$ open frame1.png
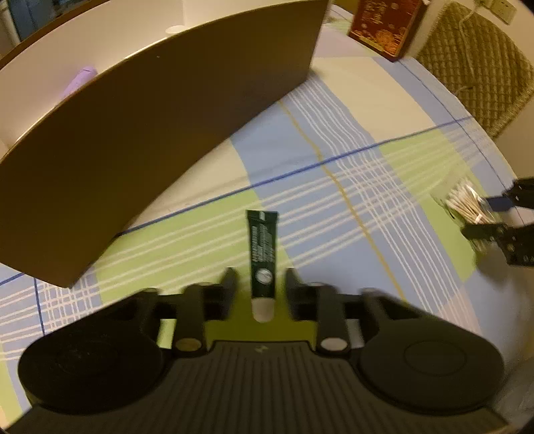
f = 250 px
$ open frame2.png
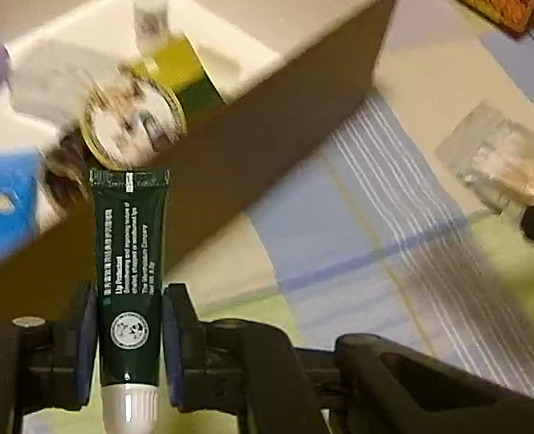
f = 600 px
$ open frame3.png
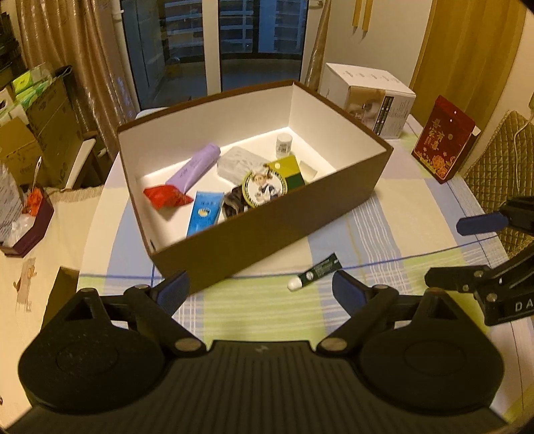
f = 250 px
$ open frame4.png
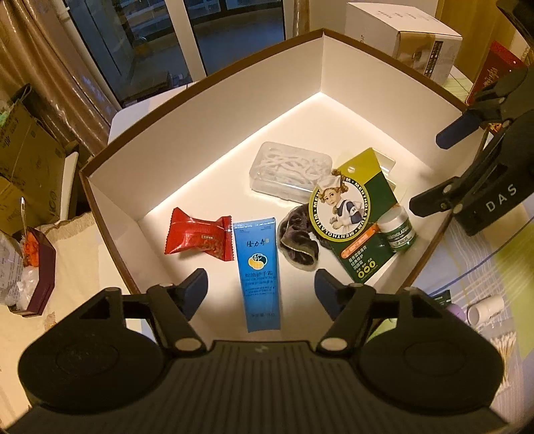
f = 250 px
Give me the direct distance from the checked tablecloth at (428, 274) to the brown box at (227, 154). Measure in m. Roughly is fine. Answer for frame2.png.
approx 0.15 m

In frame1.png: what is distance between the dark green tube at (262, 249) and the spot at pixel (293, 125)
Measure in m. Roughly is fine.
Close to 0.13 m.

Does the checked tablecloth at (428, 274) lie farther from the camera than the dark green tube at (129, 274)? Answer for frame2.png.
yes

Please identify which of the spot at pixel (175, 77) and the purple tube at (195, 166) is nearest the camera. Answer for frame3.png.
The purple tube at (195, 166) is nearer.

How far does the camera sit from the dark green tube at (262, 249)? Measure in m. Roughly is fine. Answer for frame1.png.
The camera is 0.18 m from the dark green tube at (262, 249).

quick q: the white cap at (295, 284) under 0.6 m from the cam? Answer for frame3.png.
yes

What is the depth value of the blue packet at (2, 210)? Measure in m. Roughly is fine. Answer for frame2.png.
The camera is 0.33 m from the blue packet at (2, 210).

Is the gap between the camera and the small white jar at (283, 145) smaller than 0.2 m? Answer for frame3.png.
no

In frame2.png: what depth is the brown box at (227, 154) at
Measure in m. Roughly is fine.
Roughly 0.30 m from the viewpoint.

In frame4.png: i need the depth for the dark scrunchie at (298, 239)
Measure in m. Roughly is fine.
It's about 0.23 m away.

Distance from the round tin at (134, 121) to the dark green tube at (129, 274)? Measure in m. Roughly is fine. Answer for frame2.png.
That's roughly 0.23 m.

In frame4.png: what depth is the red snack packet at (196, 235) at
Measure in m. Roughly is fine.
Roughly 0.23 m.

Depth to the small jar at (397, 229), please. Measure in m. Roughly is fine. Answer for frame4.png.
That's 0.20 m.

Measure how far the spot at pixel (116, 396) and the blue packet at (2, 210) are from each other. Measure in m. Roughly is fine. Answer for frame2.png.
My estimate is 0.24 m.

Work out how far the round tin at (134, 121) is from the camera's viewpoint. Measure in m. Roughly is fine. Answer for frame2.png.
Depth: 0.35 m.

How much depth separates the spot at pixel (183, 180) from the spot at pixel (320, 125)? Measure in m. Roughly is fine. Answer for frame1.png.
Around 0.04 m, I think.

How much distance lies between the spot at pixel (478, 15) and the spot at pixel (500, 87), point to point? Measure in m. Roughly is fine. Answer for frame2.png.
Roughly 0.11 m in a straight line.

